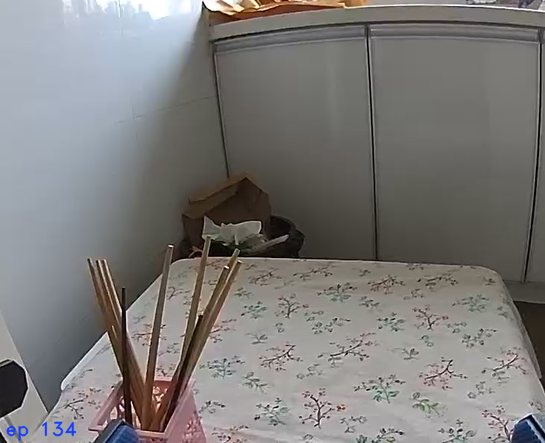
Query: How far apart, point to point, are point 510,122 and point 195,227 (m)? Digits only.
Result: 0.780
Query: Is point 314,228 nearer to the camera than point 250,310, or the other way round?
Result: point 250,310
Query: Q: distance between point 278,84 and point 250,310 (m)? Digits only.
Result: 0.667
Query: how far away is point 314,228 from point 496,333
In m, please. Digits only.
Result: 0.734
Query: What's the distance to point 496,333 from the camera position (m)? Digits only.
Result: 0.544
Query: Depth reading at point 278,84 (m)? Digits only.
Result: 1.140
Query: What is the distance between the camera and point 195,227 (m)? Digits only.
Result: 1.071
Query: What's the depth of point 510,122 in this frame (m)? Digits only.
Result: 0.962
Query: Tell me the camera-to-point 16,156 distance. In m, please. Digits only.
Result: 0.623
